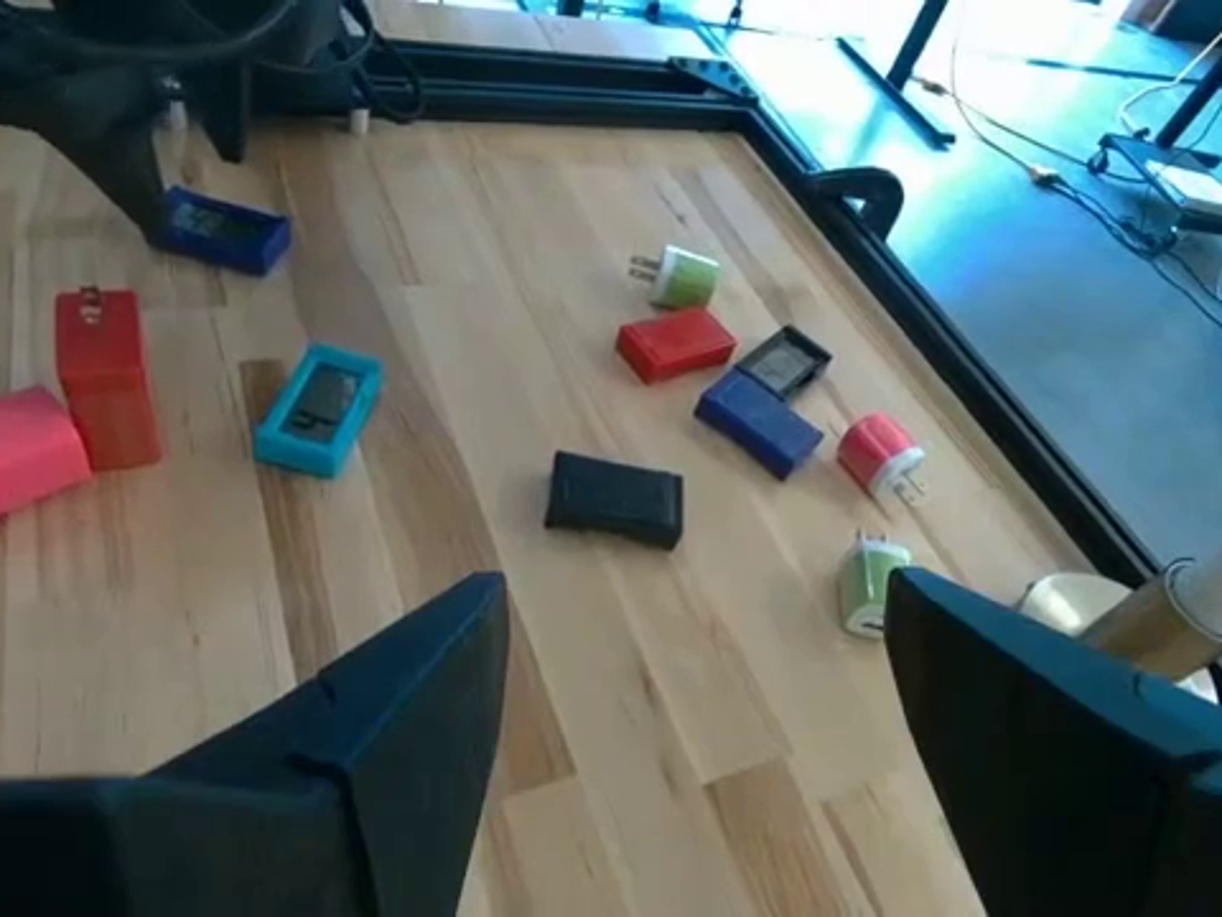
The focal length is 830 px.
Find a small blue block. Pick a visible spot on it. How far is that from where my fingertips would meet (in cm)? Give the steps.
Where the fingertips would meet: pixel (715, 597), depth ≈ 10.9 cm
Small blue block: pixel (747, 411), depth ≈ 43.6 cm
Ahead = object depth - fingertip depth = 43.6 - 10.9 = 32.7 cm
Right of the fingertips ≈ 4.8 cm
Down from the fingertips ≈ -4.3 cm
Straight-line distance = sqrt(ahead^2 + right^2 + down^2) = sqrt(32.7^2 + 4.8^2 + (-4.3)^2) = 33.3 cm
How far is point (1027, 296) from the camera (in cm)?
246.5
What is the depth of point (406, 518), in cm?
35.6
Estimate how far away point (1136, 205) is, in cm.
310.4
